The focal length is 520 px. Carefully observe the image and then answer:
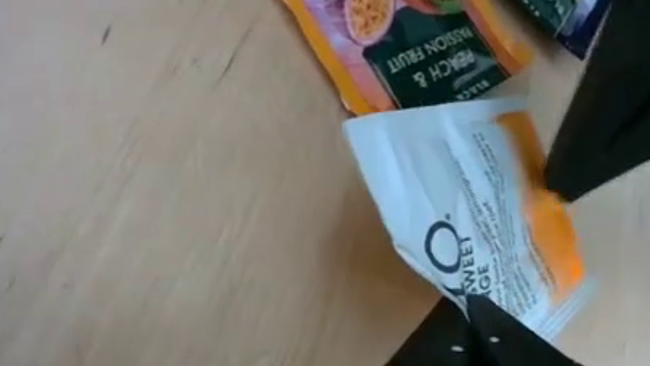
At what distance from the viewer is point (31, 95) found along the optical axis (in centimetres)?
10.6

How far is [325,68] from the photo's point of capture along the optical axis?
133mm

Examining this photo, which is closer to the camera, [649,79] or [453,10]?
[649,79]

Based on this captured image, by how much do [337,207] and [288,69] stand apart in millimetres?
35

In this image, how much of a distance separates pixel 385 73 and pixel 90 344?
0.090 meters

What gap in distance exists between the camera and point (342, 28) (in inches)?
5.36

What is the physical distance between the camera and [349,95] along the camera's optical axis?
131 mm

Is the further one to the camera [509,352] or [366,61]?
[366,61]

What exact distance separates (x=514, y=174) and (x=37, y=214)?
0.335ft

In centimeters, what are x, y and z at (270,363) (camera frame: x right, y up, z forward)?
(-1.1, -3.7, 10.6)

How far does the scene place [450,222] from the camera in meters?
0.108

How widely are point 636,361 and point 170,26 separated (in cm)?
15.8

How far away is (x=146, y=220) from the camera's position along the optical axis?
0.106 meters

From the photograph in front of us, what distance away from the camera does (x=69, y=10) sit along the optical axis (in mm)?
114

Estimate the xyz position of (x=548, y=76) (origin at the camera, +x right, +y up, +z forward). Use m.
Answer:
(0.073, 0.035, 0.164)

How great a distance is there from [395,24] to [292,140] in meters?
0.046

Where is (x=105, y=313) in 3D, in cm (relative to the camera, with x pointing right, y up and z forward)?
(-3.9, -2.4, 9.9)

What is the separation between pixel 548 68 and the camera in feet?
0.543

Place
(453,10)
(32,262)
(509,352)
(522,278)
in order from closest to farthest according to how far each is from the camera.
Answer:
(509,352) → (32,262) → (522,278) → (453,10)

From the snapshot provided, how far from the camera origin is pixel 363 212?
4.91 inches

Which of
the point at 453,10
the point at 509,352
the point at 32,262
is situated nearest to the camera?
the point at 509,352

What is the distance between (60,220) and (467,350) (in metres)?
0.076

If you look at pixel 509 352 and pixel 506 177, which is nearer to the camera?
pixel 509 352
